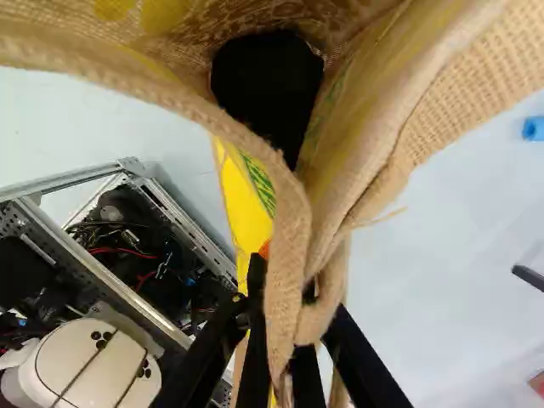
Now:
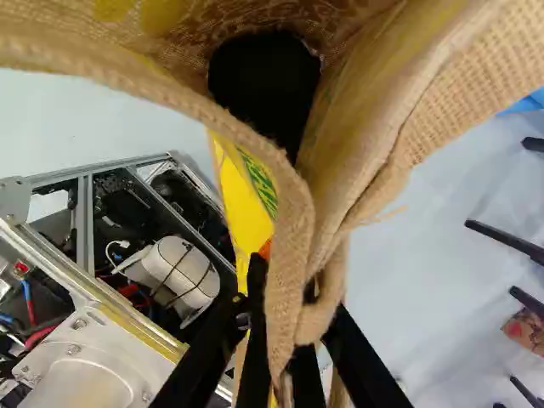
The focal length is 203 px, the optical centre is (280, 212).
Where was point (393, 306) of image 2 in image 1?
[407, 356]
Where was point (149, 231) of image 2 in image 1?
[54, 302]
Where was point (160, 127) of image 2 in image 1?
[121, 125]
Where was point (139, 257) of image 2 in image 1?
[15, 363]
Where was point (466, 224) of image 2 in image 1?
[512, 271]
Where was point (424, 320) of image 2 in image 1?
[441, 373]
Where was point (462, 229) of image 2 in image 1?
[506, 276]
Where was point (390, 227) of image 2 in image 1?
[415, 268]
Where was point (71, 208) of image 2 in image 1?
out of view
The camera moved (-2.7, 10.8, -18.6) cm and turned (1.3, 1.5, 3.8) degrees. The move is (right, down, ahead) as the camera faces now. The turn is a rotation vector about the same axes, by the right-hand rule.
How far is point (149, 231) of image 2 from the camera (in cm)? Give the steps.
In image 1: (54, 302)
Lens distortion: too large to triangulate
Depth ≈ 44.6 cm
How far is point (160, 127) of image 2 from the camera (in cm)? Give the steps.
In image 1: (121, 125)
Lens distortion: small
Without the rotation = (121, 125) rotated by (-1.3, -1.5, -3.8) degrees = (108, 140)
Disparity in x = 108 − 160 = -52 px
Pixels from centre = 108 − 280 = -172 px
Depth = (focal length × move right − pixels from centre × move ahead) ÷ disparity = (203 × (-2.7) − (-172) × (-18.6)) ÷ (-52) = (-548.1 − 3199.2) ÷ (-52) = -3747.3 ÷ (-52) = 72.1 cm
